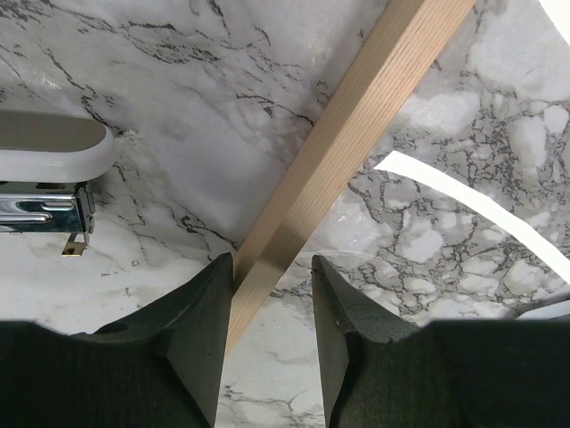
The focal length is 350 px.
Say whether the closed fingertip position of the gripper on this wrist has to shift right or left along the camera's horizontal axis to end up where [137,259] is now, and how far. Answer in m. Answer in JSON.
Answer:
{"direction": "left", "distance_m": 0.058}

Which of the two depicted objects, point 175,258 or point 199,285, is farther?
point 175,258

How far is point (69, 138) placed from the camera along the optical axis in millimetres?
99

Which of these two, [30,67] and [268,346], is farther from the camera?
[268,346]

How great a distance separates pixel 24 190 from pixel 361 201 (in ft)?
0.408

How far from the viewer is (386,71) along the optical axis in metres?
0.110

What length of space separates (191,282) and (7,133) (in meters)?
0.065

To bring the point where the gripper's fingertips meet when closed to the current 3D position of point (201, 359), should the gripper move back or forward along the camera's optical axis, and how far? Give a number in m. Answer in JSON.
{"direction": "back", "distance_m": 0.058}

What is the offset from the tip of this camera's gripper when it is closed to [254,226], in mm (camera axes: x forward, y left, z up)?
(2, 8, 15)

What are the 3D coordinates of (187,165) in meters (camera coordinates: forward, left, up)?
(0.130, 0.038, 0.020)

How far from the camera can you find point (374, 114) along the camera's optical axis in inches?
4.60

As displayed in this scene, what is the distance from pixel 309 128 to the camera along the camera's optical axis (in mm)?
132

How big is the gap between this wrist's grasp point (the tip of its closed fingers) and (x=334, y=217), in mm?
35

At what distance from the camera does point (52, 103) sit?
4.28 inches

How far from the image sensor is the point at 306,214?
0.437 feet

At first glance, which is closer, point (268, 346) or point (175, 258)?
point (175, 258)

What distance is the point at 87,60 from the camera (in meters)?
0.104

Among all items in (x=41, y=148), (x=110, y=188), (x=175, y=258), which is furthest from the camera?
(x=175, y=258)

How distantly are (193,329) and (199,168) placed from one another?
67mm

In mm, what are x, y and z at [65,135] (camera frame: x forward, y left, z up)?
(99, 64, 24)

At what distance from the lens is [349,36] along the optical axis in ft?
0.382

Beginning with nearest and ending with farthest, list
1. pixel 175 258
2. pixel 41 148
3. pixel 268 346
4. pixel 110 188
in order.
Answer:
pixel 41 148
pixel 110 188
pixel 175 258
pixel 268 346

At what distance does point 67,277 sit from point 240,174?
0.087 m

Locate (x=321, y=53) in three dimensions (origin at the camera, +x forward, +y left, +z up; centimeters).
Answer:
(11.8, -1.1, 5.6)

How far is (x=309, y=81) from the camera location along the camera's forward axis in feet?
0.401

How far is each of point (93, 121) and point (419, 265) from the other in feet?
0.547

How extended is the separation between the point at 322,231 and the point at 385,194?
33 millimetres
